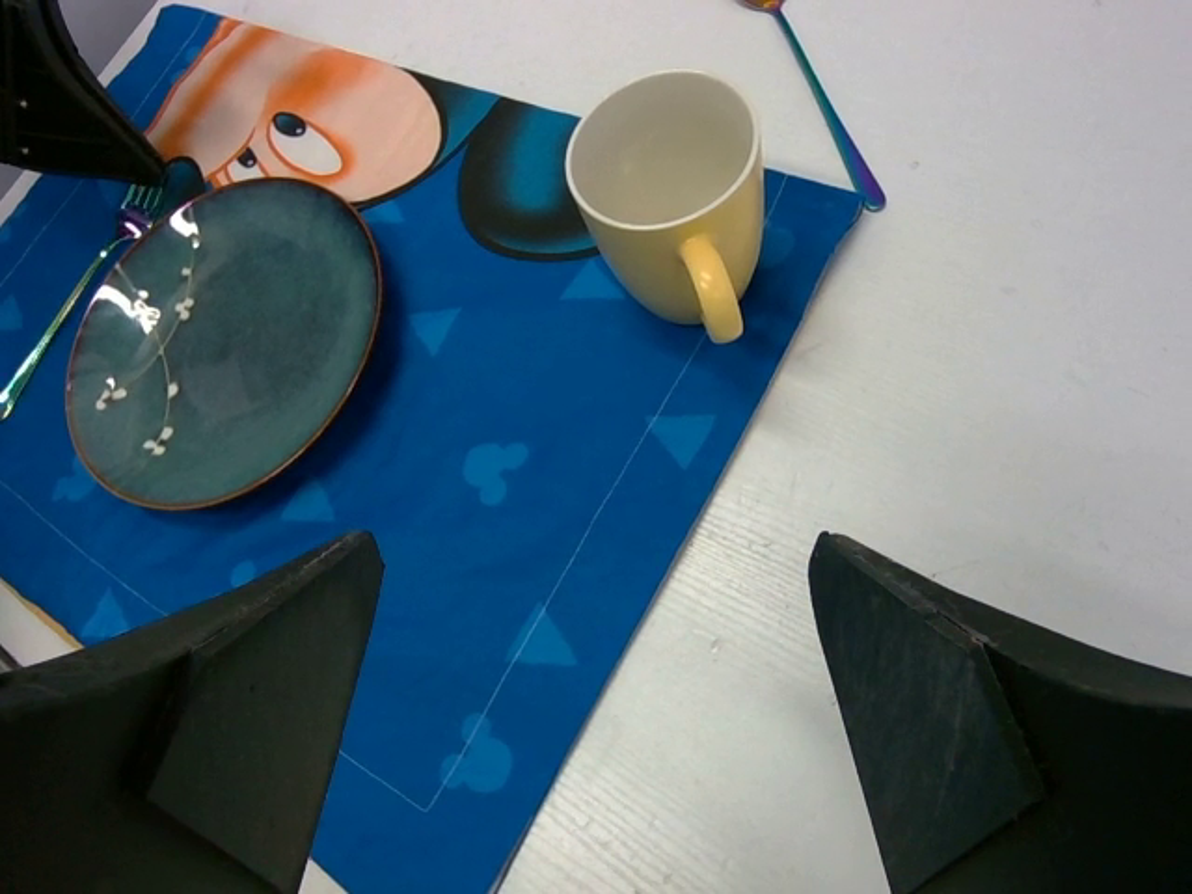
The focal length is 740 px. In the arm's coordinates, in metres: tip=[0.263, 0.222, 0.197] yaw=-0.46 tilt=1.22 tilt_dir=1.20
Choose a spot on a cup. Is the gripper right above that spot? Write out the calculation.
Cup: pixel (663, 159)
Spot straight below the gripper: (705, 636)
Gap right in the picture ≈ 0.001 m
Gap up in the picture ≈ 0.208 m
Picture right, in the arm's axes = (cos(yaw), sin(yaw)) = (cos(-0.46), sin(-0.46)) = (0.896, -0.444)
Picture up, in the arm's axes = (-sin(yaw), cos(yaw)) = (0.444, 0.896)
Move = gap right × picture right + gap up × picture up = 0.001 × (0.896, -0.444) + 0.208 × (0.444, 0.896) = (0.093, 0.186) m
New position = tip + move = (0.263, 0.222) + (0.093, 0.186) = (0.356, 0.408) m
Distance to move = √(0.093² + 0.186²) = 0.208 m
Lined up (within 0.02 m)? 0.208 ≥ 0.02, so no
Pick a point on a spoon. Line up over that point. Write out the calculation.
Spoon: pixel (863, 177)
Spot straight below the gripper: (705, 636)
Gap right in the picture ≈ 0.096 m
Gap up in the picture ≈ 0.230 m
Picture right, in the arm's axes = (cos(yaw), sin(yaw)) = (cos(-0.46), sin(-0.46)) = (0.896, -0.444)
Picture up, in the arm's axes = (-sin(yaw), cos(yaw)) = (0.444, 0.896)
Move = gap right × picture right + gap up × picture up = 0.096 × (0.896, -0.444) + 0.230 × (0.444, 0.896) = (0.188, 0.163) m
New position = tip + move = (0.263, 0.222) + (0.188, 0.163) = (0.451, 0.385) m
Distance to move = √(0.188² + 0.163²) = 0.249 m
Lined up already (within 0.02 m)? 0.249 ≥ 0.02, so no
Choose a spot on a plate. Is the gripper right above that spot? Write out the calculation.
Plate: pixel (226, 339)
Spot straight below the gripper: (705, 636)
Gap right in the picture ≈ -0.282 m
Gap up in the picture ≈ 0.183 m
Picture right, in the arm's axes = (cos(yaw), sin(yaw)) = (cos(-0.46), sin(-0.46)) = (0.896, -0.444)
Picture up, in the arm's axes = (-sin(yaw), cos(yaw)) = (0.444, 0.896)
Move = gap right × picture right + gap up × picture up = -0.282 × (0.896, -0.444) + 0.183 × (0.444, 0.896) = (-0.171, 0.289) m
New position = tip + move = (0.263, 0.222) + (-0.171, 0.289) = (0.092, 0.511) m
Distance to move = √((-0.171)² + 0.289²) = 0.336 m
Lined up (within 0.02 m)? 0.336 ≥ 0.02, so no
